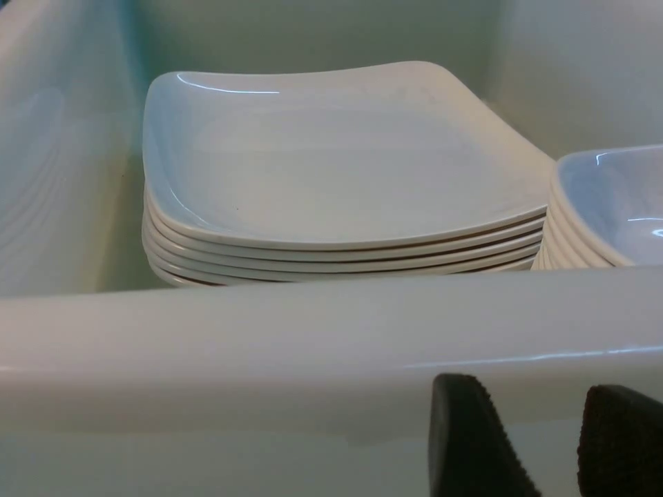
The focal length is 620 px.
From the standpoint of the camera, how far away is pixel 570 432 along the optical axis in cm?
13.9

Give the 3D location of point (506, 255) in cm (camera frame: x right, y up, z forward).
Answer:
(8.6, -0.3, 31.2)

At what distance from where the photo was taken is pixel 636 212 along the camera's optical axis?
26.4 centimetres

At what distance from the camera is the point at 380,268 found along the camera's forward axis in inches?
12.03

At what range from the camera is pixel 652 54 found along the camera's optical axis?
1.181 feet

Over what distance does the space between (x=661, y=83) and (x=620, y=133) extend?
0.04 metres

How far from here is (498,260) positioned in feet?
1.02

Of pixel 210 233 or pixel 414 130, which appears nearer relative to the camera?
pixel 210 233

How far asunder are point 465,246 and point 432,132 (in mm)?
139

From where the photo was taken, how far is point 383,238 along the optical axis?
299mm

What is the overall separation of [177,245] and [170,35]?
281 mm

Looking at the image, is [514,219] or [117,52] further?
[117,52]

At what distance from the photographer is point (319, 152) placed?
1.314 ft

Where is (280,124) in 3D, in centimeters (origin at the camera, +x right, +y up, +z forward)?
(-3.6, 8.6, 43.0)

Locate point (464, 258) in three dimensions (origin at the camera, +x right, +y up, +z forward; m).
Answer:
(0.065, -0.005, 0.310)

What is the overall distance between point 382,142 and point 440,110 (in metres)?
0.06

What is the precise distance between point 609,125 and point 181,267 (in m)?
0.28

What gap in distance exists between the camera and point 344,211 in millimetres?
345

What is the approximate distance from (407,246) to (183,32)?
314 mm

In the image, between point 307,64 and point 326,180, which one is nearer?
point 326,180

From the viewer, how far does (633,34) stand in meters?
0.38
